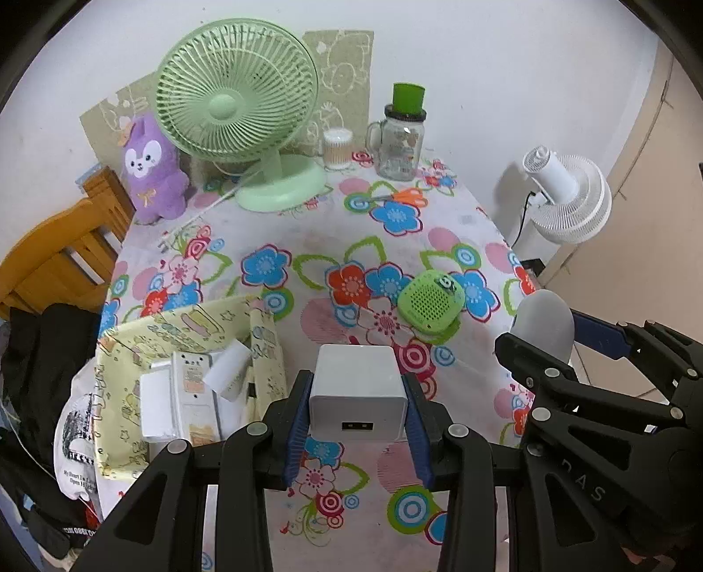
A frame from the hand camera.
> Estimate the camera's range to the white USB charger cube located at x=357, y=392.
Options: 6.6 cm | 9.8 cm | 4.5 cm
9.8 cm
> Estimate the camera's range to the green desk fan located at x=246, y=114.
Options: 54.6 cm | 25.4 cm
25.4 cm
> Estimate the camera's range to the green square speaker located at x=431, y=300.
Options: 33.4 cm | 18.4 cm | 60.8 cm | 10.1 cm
33.4 cm
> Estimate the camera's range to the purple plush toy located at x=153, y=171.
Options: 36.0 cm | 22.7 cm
36.0 cm
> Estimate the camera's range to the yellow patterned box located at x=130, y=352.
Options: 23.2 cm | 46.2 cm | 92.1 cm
23.2 cm
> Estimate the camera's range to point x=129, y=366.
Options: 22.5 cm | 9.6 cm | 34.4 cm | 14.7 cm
22.5 cm
